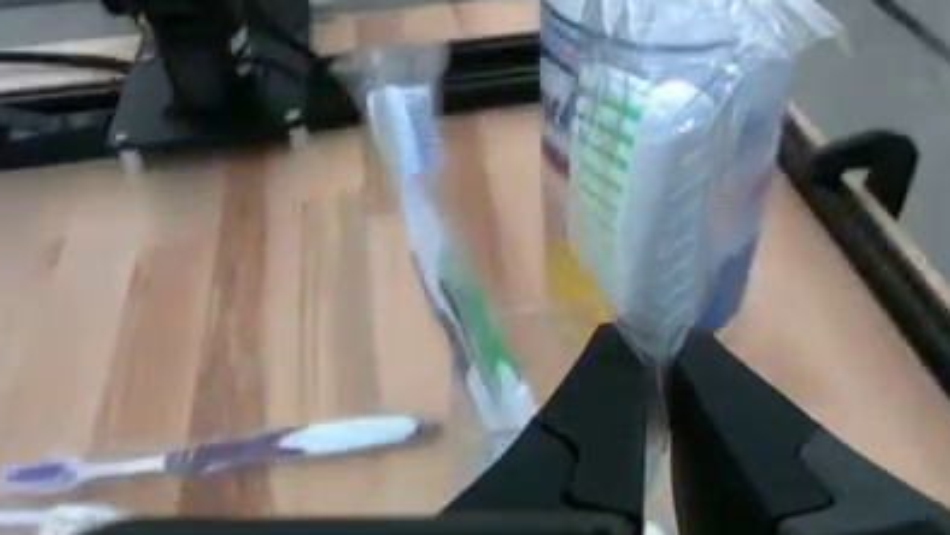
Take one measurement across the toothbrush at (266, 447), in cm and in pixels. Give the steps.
Real size ~ 19.0 cm
Opposite edges: (0, 484), (435, 425)
Size in the image = sqrt((435 - 0)**2 + (484 - 425)**2) = 439 px
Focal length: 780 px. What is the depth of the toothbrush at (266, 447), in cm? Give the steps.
Distance from the camera = focal length * real size / size in the image = 780 * 19.0 / 439 = 33.8 cm
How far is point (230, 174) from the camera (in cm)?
51.4
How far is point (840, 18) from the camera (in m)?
2.610
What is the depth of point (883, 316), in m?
0.426
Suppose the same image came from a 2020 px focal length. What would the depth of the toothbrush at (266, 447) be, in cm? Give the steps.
Distance from the camera = focal length * real size / size in the image = 2020 * 19.0 / 439 = 87.4 cm
